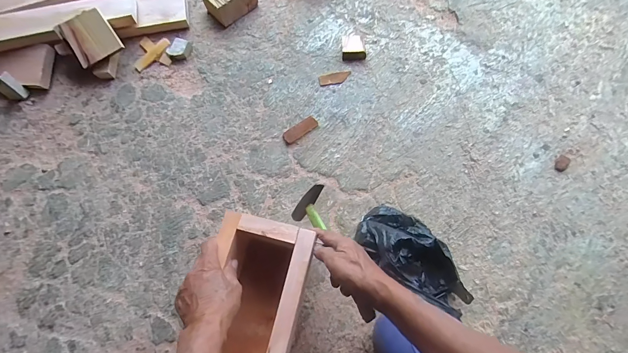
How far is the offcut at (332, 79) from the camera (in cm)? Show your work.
Edges: (318, 79), (350, 73)
Physical size ≈ 8.4 cm
Apparent size = √((350 − 318)² + (79 − 73)²) = 33 px
Focal length ≈ 320 px
Depth = focal length × physical size / apparent size = 320 × 8.4 / 33 = 81.5 cm
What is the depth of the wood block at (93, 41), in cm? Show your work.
Edges: (75, 15), (103, 59)
Physical size ≈ 13.1 cm
Apparent size = √((103 − 75)² + (59 − 15)²) = 52 px
Depth = focal length × physical size / apparent size = 320 × 13.1 / 52 = 80.6 cm
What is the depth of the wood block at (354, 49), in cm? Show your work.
Edges: (354, 34), (354, 60)
Physical size ≈ 6.8 cm
Apparent size = 60 − 34 = 26 px
Depth = focal length × physical size / apparent size = 320 × 6.8 / 26 = 83.7 cm
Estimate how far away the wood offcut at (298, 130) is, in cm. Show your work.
Edges: (284, 141), (316, 119)
Physical size ≈ 9.2 cm
Apparent size = √((316 − 284)² + (141 − 119)²) = 39 px
Depth = focal length × physical size / apparent size = 320 × 9.2 / 39 = 75.5 cm
